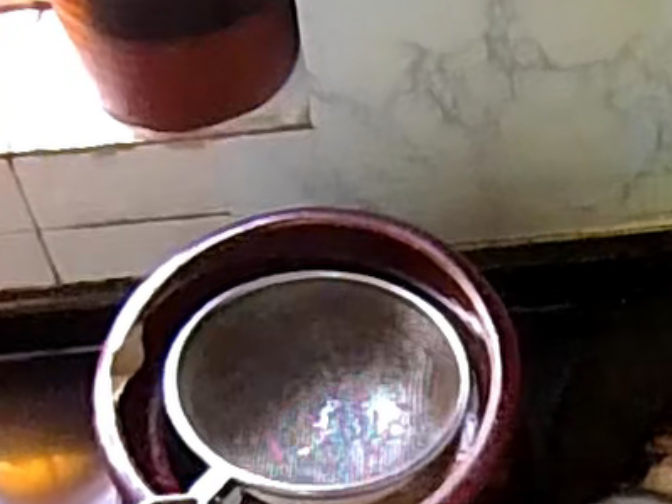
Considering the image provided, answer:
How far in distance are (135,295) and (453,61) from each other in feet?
0.764

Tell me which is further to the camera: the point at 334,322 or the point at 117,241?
the point at 117,241

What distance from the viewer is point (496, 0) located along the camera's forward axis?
598mm

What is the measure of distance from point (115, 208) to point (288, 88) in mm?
148

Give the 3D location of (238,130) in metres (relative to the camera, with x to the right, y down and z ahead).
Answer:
(-0.060, -0.075, 0.668)

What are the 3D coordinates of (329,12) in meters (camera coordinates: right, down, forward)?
(-0.004, -0.132, 0.596)

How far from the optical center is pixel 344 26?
60.4 centimetres

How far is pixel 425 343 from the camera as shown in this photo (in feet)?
1.818

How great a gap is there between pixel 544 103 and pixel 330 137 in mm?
131

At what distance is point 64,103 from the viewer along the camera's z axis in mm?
685

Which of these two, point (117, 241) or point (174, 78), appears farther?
point (117, 241)

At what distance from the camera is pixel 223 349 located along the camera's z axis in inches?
22.01

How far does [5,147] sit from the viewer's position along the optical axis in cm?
67.2

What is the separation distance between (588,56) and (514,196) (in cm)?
12.1

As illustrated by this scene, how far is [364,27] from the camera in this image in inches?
23.83

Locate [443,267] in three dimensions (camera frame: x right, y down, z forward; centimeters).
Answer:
(5.3, 0.7, 53.6)

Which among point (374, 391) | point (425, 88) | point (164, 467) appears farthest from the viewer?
point (425, 88)

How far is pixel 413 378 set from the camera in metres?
0.559

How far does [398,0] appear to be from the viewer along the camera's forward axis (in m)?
0.594

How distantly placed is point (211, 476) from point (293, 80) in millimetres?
270

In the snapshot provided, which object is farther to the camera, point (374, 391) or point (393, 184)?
point (393, 184)

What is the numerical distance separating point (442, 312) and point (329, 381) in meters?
0.073

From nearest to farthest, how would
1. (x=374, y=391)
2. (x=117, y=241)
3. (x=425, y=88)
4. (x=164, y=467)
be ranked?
(x=164, y=467)
(x=374, y=391)
(x=425, y=88)
(x=117, y=241)
